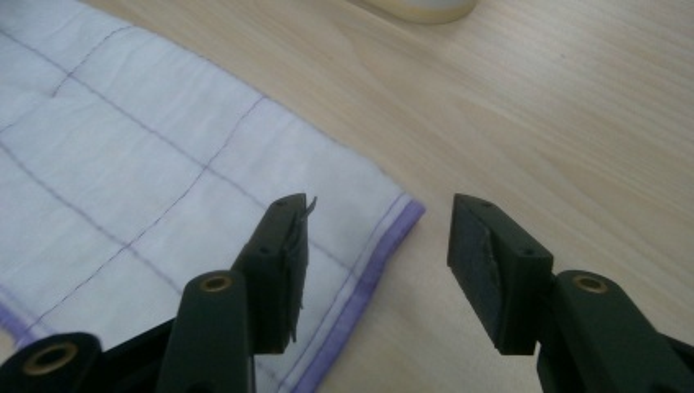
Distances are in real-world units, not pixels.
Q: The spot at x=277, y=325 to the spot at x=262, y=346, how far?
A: 0.2 in
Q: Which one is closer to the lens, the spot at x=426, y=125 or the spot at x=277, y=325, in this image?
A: The spot at x=277, y=325
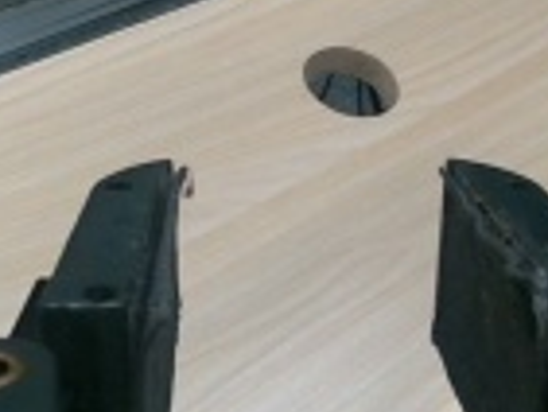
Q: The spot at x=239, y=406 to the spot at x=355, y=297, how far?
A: 2.7 in
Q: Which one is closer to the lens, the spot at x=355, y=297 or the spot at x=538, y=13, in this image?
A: The spot at x=355, y=297
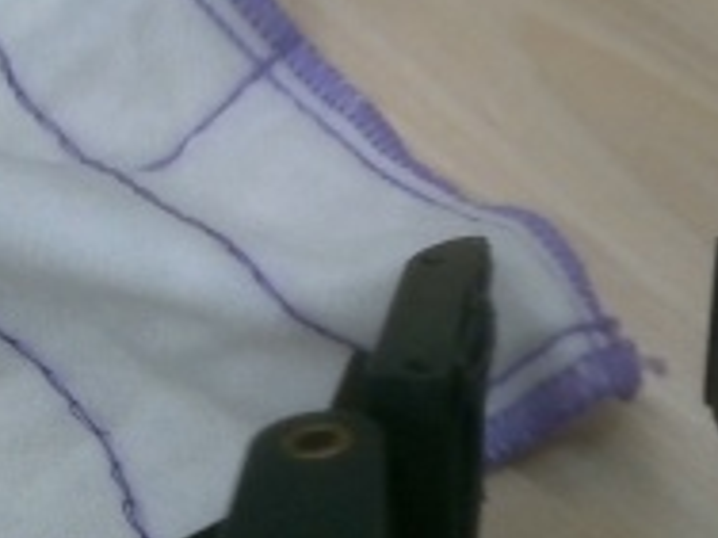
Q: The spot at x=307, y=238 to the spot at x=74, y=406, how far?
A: 1.8 in
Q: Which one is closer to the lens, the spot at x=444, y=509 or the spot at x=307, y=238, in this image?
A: The spot at x=444, y=509
